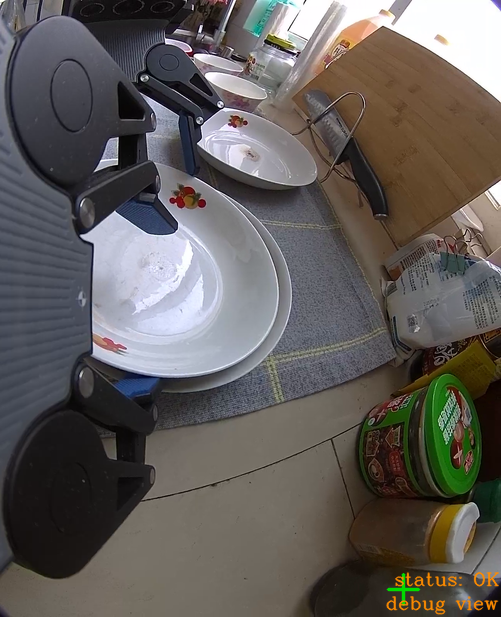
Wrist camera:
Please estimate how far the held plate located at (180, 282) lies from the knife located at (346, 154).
roughly 30.8 centimetres

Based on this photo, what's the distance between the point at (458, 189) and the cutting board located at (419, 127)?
roughly 10.4 centimetres

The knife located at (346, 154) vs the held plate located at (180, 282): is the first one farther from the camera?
yes

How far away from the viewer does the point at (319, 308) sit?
roughly 26.7 centimetres

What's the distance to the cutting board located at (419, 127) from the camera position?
roughly 26.9 centimetres

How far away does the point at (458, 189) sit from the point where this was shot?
roughly 23.8 centimetres

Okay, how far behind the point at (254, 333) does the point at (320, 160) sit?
roughly 28.5 centimetres

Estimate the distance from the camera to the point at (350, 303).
roughly 28.6 centimetres

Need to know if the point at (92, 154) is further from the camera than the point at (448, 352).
no

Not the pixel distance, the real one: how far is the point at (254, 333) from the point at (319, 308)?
roughly 12.9 centimetres

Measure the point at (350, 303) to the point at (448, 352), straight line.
roughly 12.1 centimetres

